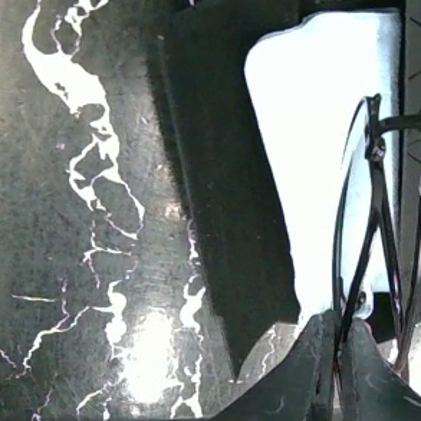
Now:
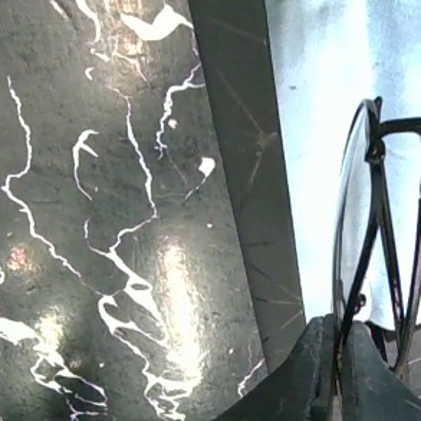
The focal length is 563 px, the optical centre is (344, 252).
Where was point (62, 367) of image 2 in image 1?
[112, 163]
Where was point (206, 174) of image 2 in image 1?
out of view
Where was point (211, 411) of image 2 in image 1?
on the gripper
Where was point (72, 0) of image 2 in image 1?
out of view
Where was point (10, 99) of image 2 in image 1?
out of view
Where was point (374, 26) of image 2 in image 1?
out of view
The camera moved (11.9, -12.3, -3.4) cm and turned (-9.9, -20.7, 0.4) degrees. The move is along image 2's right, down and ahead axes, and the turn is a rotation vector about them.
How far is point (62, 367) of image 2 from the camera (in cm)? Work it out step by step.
In image 1: (112, 163)
Lens distortion: small
Corrected for the turn = (112, 163) rotated by (9.9, 20.7, -0.4) degrees = (322, 71)
Disparity in y = 71 − 367 = -296 px
Pixels from centre = 71 − 252 = -181 px
Depth = (focal length × move down − pixels from centre × move ahead) ÷ disparity = (563 × (-12.3) − (-181) × (-3.4)) ÷ (-296) = (-6924.9 − 615.4) ÷ (-296) = -7540.3 ÷ (-296) = 25.5 cm
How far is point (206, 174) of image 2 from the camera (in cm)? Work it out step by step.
In image 1: out of view, so can't triangulate
Estimated depth ≈ 18.9 cm
